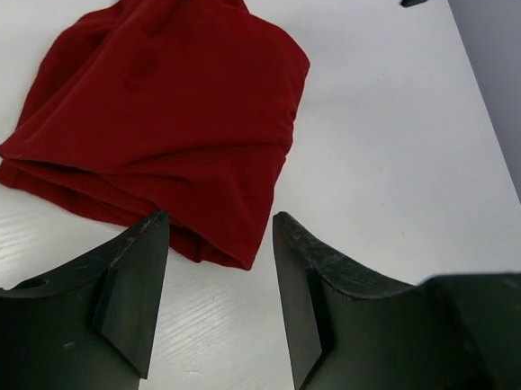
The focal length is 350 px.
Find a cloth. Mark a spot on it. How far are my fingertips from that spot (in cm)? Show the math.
Where the fingertips would meet: at (221, 217), depth ≈ 14.9 cm
Cloth: at (162, 102), depth ≈ 24.4 cm
Ahead = object depth − fingertip depth = 24.4 − 14.9 = 9.5 cm
Right of the fingertips ≈ -4.5 cm
Down from the fingertips ≈ -6.9 cm
Total distance = √(ahead² + right² + down²) = √(9.5² + (-4.5)² + (-6.9)²) = 12.6 cm
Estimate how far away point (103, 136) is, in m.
0.216
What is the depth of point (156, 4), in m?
0.261
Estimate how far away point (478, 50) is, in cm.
58.7
